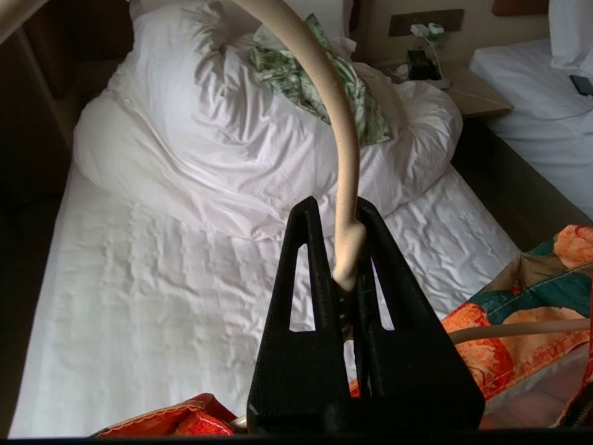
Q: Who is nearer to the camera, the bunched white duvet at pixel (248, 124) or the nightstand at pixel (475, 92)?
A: the bunched white duvet
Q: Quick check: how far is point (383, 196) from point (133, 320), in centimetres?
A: 67.3 centimetres
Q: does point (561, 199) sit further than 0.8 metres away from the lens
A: yep
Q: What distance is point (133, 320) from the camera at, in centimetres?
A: 88.2 centimetres
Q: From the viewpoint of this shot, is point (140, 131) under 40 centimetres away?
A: nope
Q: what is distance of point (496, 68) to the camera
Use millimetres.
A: 1852 millimetres
